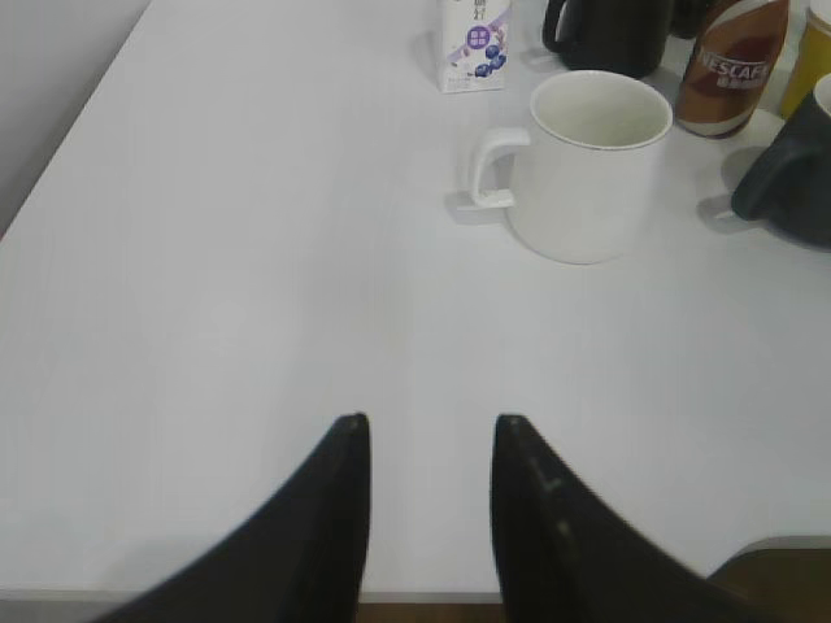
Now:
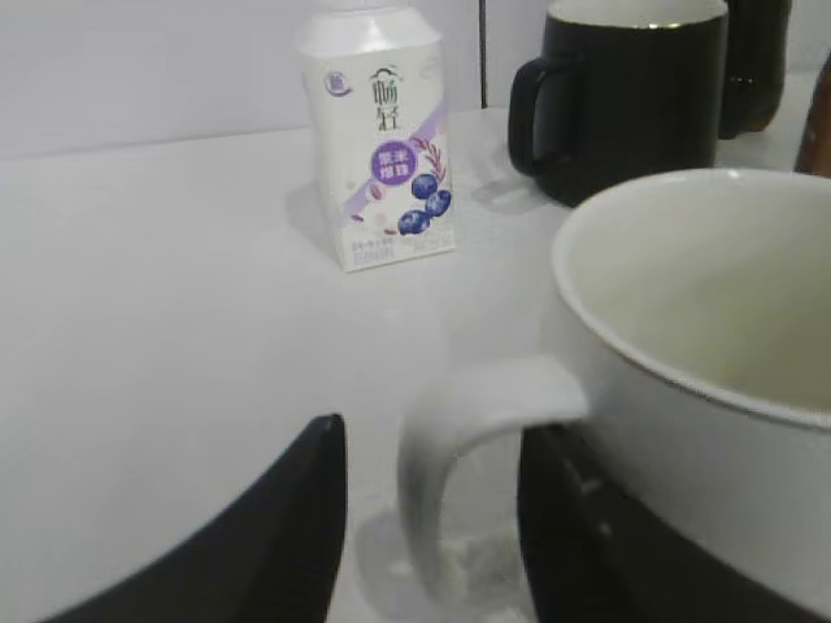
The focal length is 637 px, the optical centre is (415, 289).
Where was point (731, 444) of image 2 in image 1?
[562, 153]
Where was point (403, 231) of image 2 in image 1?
[476, 75]
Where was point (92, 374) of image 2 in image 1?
[323, 126]
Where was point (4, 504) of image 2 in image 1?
[302, 171]
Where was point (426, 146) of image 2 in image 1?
[496, 30]
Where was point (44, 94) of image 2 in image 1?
out of view
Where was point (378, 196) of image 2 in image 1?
[467, 54]
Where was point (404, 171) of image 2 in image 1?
[483, 42]
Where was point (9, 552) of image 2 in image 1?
[310, 187]
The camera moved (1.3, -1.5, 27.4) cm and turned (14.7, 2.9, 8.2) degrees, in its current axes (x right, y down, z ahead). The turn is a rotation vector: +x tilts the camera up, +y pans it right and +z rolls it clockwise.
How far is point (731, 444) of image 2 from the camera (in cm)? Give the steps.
In image 1: (562, 153)
Lens distortion: small
Corrected for the turn = (562, 153) rotated by (-14.7, -2.9, -8.2) degrees = (517, 302)
Parallax in x = 517 − 731 = -214 px
Pixels from centre = 517 − 415 = 102 px
Depth = (focal length × move right − pixels from centre × move ahead) / parallax = (637 × 1.3 − 102 × 27.4) / (-214) = (828.1 − 2794.8) / (-214) = -1966.7 / (-214) = 9.2 cm
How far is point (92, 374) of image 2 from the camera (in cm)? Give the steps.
In image 1: (323, 126)
Lens distortion: small
Corrected for the turn = (323, 126) rotated by (-14.7, -2.9, -8.2) degrees = (283, 308)
Parallax in x = 283 − 92 = 191 px
Pixels from centre = 283 − 415 = -132 px
Depth = (focal length × move right − pixels from centre × move ahead) / parallax = (637 × 1.3 − (-132) × 27.4) / 191 = (828.1 − (-3616.8)) / 191 = 4444.9 / 191 = 23.3 cm
